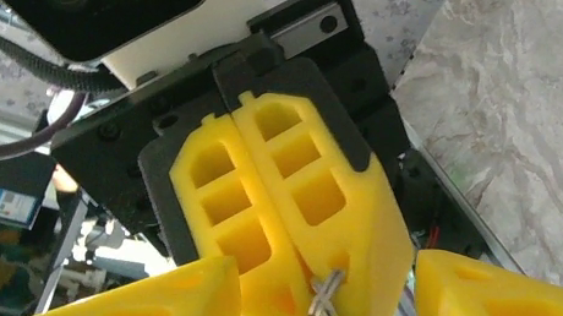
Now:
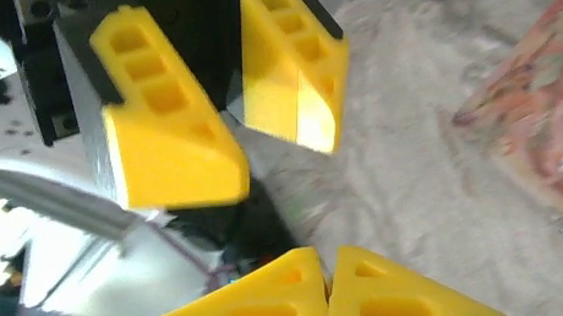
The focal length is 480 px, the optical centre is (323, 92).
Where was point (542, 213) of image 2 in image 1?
out of view
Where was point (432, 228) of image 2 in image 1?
out of view
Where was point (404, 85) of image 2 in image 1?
[560, 24]
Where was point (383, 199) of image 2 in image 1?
[554, 158]
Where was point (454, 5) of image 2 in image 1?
out of view
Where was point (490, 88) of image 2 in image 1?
out of view
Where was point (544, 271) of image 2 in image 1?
out of view
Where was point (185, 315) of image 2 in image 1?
on the gripper
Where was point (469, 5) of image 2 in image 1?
out of view
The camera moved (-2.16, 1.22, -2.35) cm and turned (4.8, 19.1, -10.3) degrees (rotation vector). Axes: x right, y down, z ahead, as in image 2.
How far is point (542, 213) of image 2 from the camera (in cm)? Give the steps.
Match in image 1: out of view, so can't triangulate
Estimated depth ≈ 40.6 cm
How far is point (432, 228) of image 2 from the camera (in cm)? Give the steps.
Match in image 1: out of view, so can't triangulate
Estimated depth ≈ 46.6 cm
